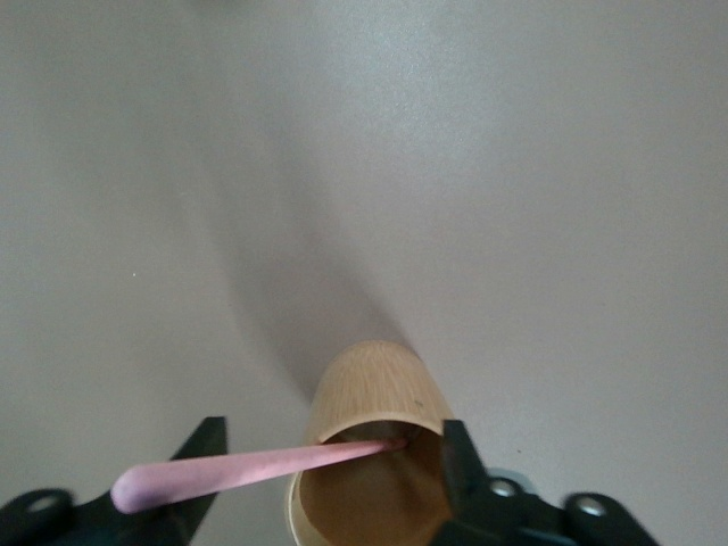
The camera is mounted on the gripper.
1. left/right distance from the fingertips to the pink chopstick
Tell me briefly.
Just about 3.7 cm left.
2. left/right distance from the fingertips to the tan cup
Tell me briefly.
Just about 2.0 cm right.
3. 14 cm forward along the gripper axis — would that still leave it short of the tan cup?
No.
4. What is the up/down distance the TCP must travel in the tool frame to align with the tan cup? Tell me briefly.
Target offset 6.8 cm down.
